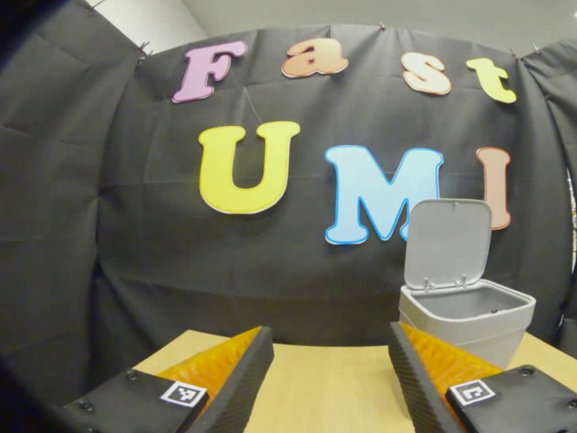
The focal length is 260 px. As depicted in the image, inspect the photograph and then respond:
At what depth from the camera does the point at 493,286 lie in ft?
1.219

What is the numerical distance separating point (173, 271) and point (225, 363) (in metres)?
0.791

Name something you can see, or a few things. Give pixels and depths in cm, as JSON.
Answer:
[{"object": "bin", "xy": [467, 320], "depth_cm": 25.6}]

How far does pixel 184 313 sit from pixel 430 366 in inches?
34.94

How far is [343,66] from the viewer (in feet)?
2.430

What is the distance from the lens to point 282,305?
73.8 cm

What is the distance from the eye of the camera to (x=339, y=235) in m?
0.689

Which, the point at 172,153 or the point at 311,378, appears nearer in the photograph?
the point at 311,378

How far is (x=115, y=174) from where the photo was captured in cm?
83.1

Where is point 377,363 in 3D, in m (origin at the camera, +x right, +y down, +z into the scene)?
(0.229, 0.467, 0.560)

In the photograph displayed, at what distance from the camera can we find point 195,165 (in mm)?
788

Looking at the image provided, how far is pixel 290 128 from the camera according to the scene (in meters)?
0.742

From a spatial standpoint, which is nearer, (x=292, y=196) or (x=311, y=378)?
(x=311, y=378)

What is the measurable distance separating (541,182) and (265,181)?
1.003 metres

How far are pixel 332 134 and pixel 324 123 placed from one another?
0.051 metres

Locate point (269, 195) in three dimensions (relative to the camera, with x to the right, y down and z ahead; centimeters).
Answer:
(-5.7, -7.2, 74.8)

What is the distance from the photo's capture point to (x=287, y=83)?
75.9 cm
